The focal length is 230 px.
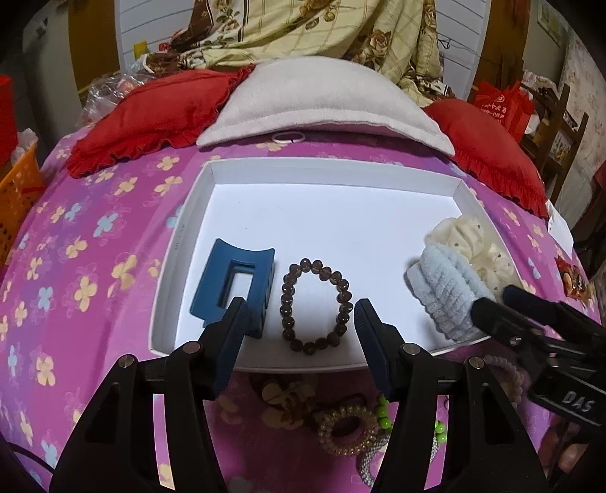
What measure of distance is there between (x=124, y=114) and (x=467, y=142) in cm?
65.8

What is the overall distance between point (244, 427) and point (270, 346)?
0.207ft

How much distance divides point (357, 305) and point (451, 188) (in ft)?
0.874

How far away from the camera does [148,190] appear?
9.89 inches

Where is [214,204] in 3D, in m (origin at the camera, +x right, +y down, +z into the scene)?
(-0.092, -0.048, 0.238)

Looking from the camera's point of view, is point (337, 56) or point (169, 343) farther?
point (337, 56)

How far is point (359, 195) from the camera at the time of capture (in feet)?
0.847

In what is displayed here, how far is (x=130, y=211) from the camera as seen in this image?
0.748ft

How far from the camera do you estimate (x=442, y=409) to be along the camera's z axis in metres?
0.125

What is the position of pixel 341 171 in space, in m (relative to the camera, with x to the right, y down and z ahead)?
(0.047, -0.088, 0.255)

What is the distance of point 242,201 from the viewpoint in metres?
0.241

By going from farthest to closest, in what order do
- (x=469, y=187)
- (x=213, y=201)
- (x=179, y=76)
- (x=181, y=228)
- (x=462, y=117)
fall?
(x=462, y=117) > (x=179, y=76) > (x=469, y=187) > (x=213, y=201) > (x=181, y=228)

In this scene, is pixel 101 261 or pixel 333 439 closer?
pixel 333 439

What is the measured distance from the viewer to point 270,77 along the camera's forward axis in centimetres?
30.2

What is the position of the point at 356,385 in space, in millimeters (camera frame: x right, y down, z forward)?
(39, 96, 140)

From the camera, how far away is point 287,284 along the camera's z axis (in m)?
0.177

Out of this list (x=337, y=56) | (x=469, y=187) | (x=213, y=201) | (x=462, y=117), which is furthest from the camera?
(x=337, y=56)

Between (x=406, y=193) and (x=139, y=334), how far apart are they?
1.067 feet

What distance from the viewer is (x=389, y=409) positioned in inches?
4.99

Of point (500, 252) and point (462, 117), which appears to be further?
point (462, 117)

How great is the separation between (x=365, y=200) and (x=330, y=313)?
0.469 ft

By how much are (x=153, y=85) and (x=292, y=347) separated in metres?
0.503

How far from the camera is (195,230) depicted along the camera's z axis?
0.205m
